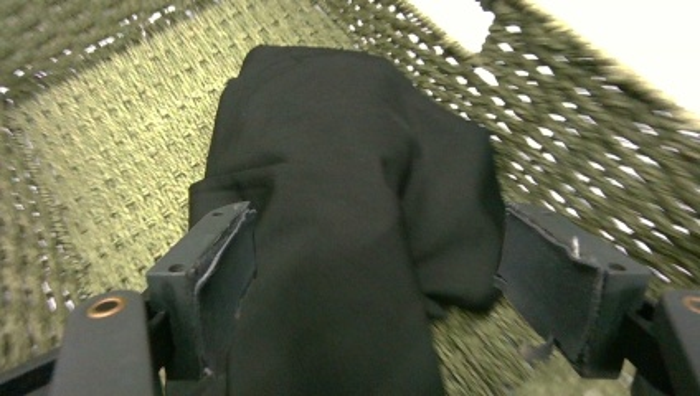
Depth comparison between the basket floor at pixel (101,157) and the black garment at pixel (347,205): which is farther?
the basket floor
How far away does point (101,325) sit from the point where this was shot in cm? No need to be exact.
6 cm
please estimate depth for point (289,73)
(in cm) No need to be exact.
23 cm
Report the depth value at point (525,240). (in cm) No need to be exact.
9 cm
Say the depth of point (170,119). (in cm) No need to be exact.
28 cm
Distance from point (289,73) to the black garment at pixel (347,205) in cm? No need to be exact.
11 cm
how much deeper in the frame is point (75,185) than point (372,226)
(in cm) No need to be exact.
8 cm
In this picture, how far from the camera is point (438,238) in cm? No need to be exact.
22 cm
